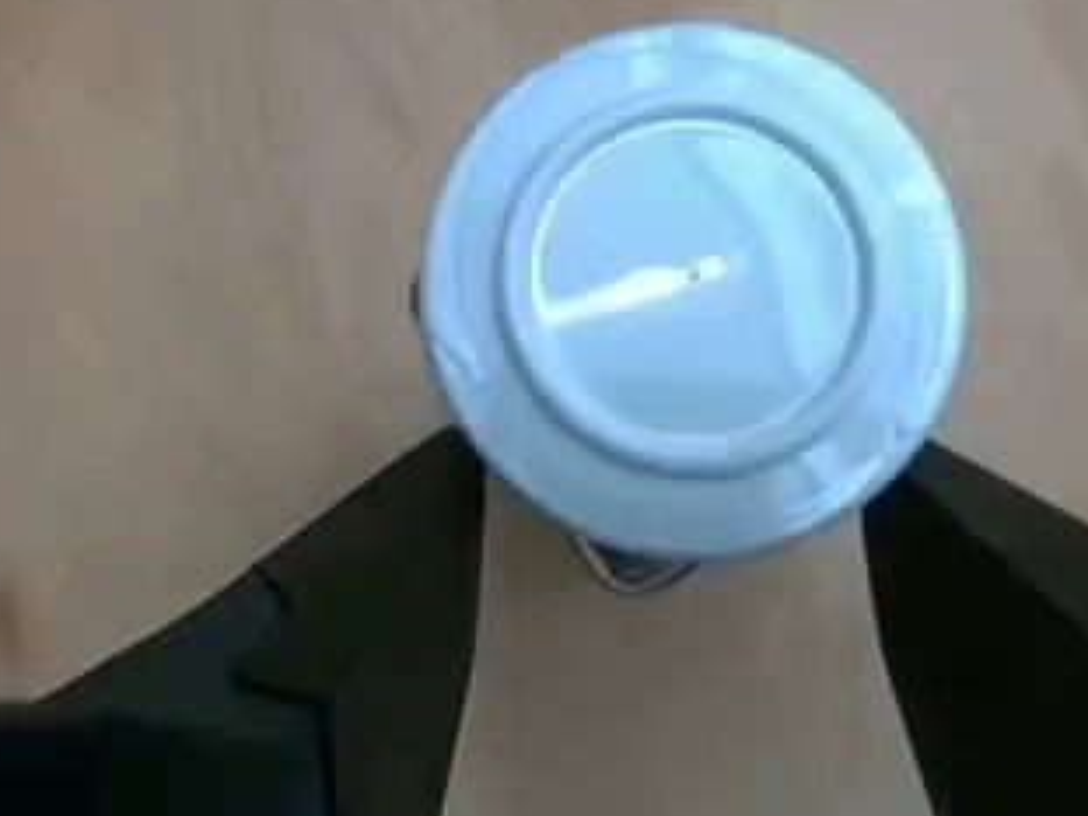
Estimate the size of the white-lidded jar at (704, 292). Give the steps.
Physical span: about 4.5 cm
Edges: (421, 292), (963, 292)
Apparent span = 963 - 421 = 542 px
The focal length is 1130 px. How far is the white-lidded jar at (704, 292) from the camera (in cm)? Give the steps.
Distance = focal length * physical span / apparent span = 1130 * 4.5 / 542 = 9.4 cm
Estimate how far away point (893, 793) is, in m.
0.182
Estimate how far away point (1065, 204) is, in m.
0.201
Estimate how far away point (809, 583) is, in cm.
18.8
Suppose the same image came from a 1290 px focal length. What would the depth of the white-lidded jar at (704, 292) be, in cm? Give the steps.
Distance = focal length * physical span / apparent span = 1290 * 4.5 / 542 = 10.7 cm
